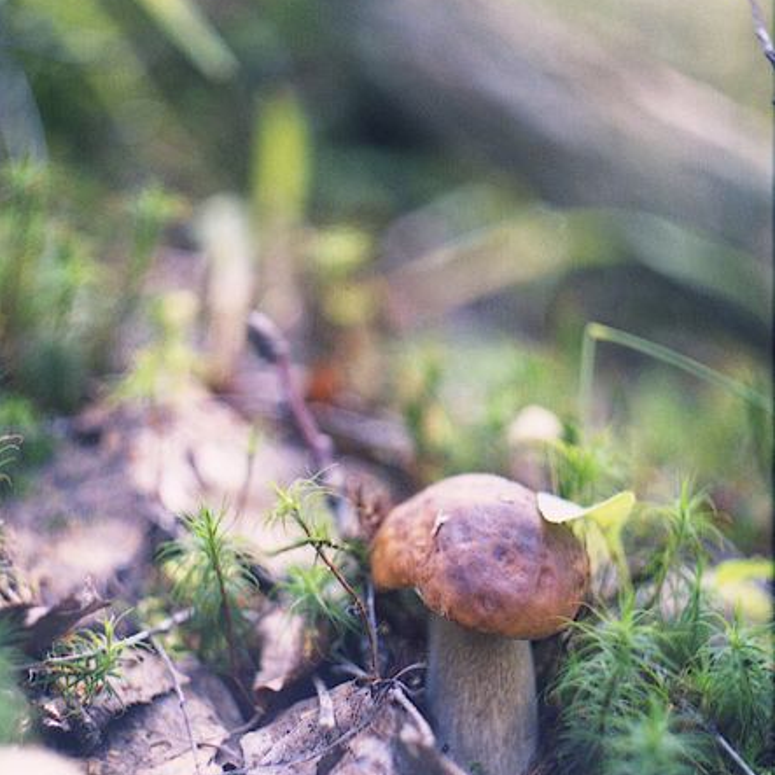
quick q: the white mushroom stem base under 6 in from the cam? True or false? false
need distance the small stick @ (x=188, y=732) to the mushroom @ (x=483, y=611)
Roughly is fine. 3 in
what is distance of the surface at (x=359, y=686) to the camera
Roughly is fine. 8 in
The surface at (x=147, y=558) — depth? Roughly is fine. 9 in
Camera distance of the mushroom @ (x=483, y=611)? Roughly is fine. 7 in
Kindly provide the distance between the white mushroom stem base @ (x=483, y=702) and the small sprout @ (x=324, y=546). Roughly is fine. 2 in
